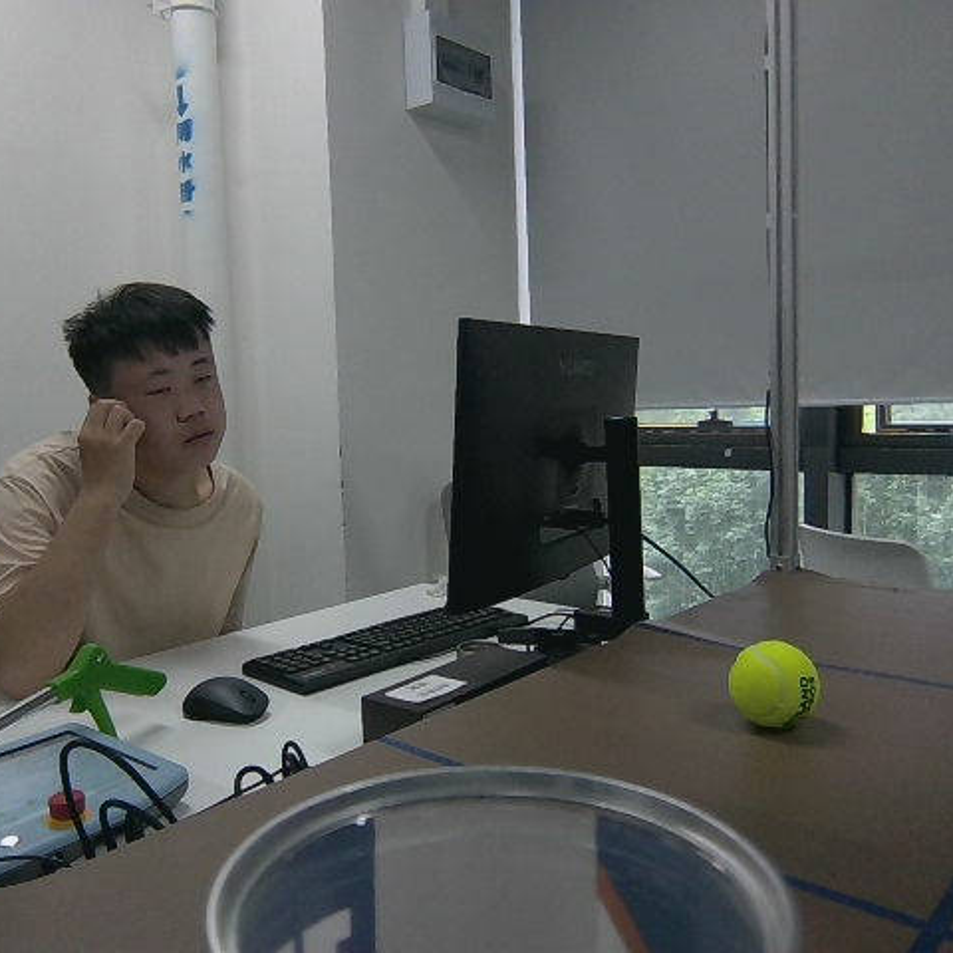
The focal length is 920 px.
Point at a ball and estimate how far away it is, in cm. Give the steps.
Position in the image: (777, 689)
Opposite edges: (737, 707), (808, 660)
Size in pixels = sqrt((808 - 737)**2 + (707 - 660)**2) = 85 px
Real size ~ 6.6 cm
Distance from the camera = focal length * real size / size in pixels = 920 * 6.6 / 85 = 71.4 cm
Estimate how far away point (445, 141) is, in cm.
259.3
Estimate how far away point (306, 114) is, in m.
2.320
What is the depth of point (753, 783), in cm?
63.1
